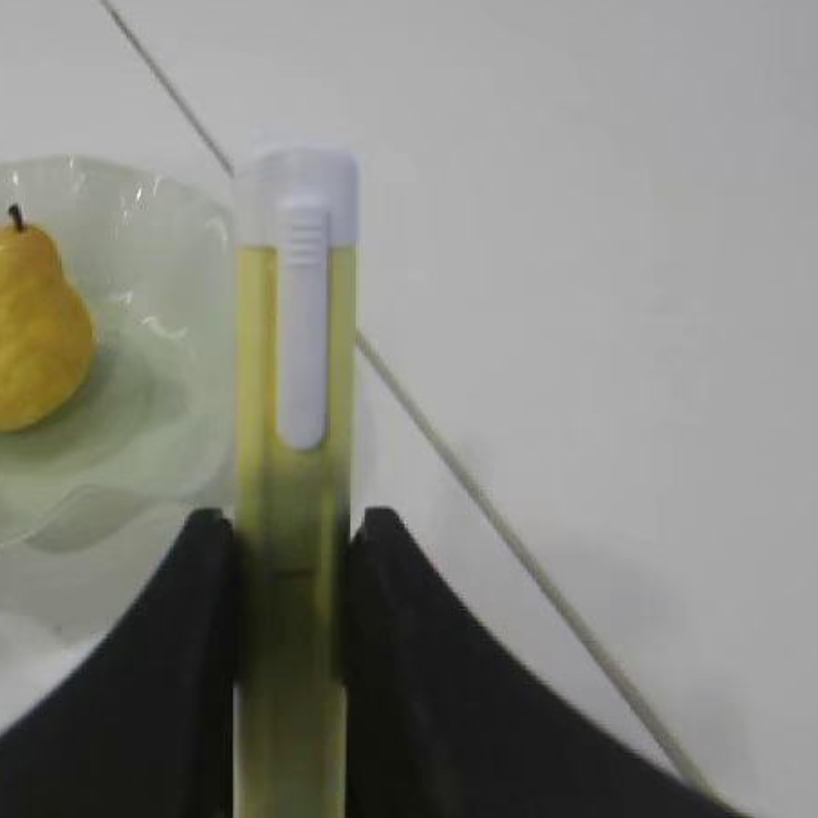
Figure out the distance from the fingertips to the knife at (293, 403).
26 millimetres.
